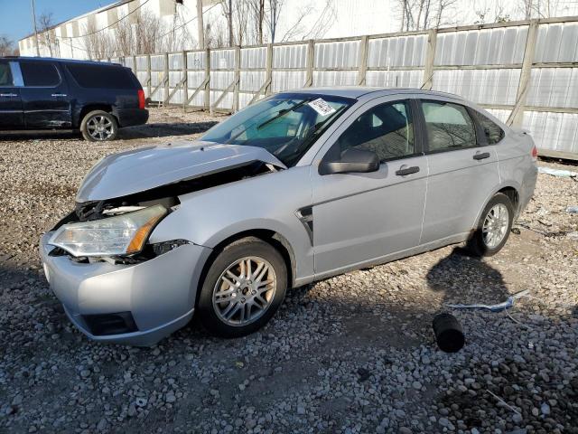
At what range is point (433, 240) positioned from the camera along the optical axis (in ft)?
12.8

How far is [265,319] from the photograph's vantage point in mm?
3088

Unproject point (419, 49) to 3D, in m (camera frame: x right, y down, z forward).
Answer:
(3.30, -4.24, 11.11)

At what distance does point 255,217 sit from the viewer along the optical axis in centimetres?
278

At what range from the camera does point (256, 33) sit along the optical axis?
2608cm

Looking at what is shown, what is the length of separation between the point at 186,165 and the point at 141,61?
84.1 ft

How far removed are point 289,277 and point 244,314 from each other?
43cm

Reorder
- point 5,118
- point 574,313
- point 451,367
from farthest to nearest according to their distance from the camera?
1. point 5,118
2. point 574,313
3. point 451,367

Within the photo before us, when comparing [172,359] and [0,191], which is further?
[0,191]

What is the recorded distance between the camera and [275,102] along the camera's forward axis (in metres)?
3.97

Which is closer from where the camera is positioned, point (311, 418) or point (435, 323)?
point (311, 418)

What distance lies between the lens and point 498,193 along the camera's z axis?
428 centimetres

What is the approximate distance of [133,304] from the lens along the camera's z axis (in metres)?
2.51

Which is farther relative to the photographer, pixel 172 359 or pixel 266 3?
pixel 266 3

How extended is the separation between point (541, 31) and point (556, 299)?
7.50 metres

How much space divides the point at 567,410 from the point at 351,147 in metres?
2.05

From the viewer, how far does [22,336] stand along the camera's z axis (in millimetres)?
2973

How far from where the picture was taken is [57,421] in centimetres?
229

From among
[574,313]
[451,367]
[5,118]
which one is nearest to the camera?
[451,367]

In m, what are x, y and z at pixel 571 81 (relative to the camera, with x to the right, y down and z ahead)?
(5.57, -2.66, 8.66)

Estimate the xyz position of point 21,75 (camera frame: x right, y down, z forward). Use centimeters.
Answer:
(-587, -310, 963)

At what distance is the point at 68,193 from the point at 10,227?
1.40 m

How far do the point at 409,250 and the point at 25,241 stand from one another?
3.91m
